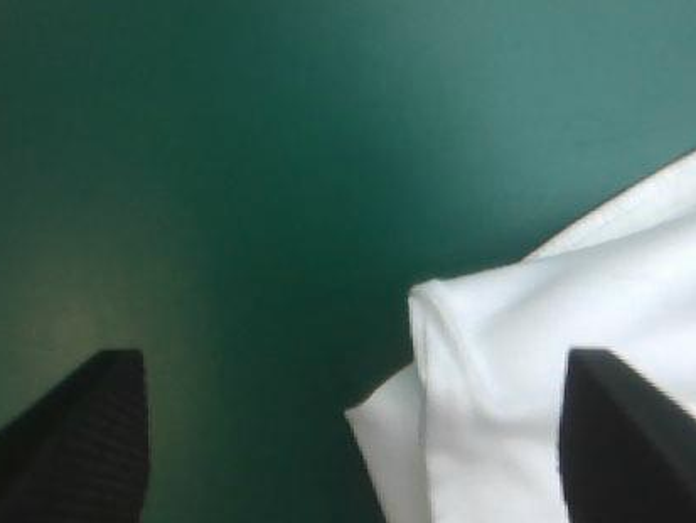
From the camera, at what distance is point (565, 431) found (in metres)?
0.120

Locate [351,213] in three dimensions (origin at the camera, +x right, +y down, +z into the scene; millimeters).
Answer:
(1, -12, 206)

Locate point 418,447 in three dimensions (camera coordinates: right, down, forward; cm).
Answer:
(1.7, 4.3, 20.0)

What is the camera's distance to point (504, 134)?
200 mm

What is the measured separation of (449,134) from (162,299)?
0.272 ft

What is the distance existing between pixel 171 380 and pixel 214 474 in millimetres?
27

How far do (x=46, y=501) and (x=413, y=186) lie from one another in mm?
132

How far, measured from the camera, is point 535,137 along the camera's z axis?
200 mm

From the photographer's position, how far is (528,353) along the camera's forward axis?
19.7 centimetres

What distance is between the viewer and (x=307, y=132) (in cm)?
20.4

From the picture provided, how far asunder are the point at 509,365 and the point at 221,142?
88 mm

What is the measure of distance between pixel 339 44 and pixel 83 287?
0.291 ft

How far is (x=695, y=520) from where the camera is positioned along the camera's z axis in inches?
3.20

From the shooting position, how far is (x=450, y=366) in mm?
192

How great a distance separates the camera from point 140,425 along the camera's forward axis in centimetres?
11.8

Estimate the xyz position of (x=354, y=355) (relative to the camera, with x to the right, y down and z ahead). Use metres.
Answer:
(0.002, 0.023, 0.212)

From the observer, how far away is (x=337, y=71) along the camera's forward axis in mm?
200

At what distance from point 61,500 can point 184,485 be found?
133 mm
